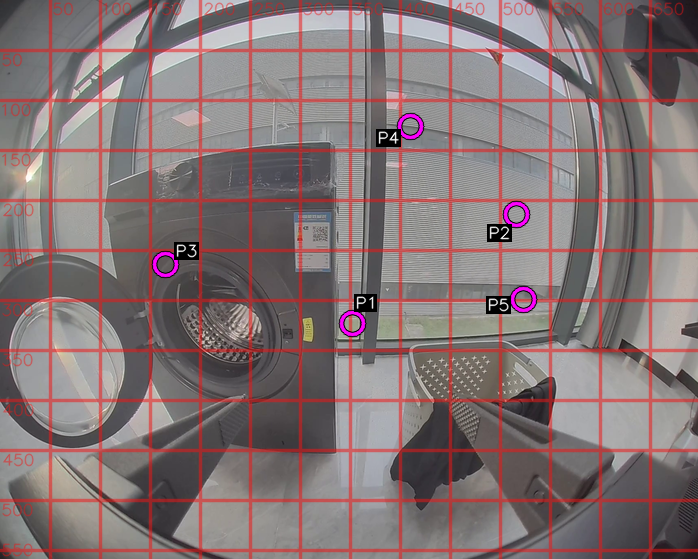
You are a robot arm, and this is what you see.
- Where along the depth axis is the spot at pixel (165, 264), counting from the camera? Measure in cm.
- 38 centimeters.
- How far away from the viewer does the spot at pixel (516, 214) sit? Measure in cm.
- 100 centimeters.
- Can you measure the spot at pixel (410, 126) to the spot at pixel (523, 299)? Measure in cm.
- 124 centimeters.
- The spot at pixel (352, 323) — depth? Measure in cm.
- 114 centimeters.
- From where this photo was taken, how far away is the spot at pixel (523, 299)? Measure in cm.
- 116 centimeters.
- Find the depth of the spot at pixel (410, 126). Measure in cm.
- 87 centimeters.
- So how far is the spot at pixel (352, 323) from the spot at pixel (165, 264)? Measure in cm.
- 92 centimeters.
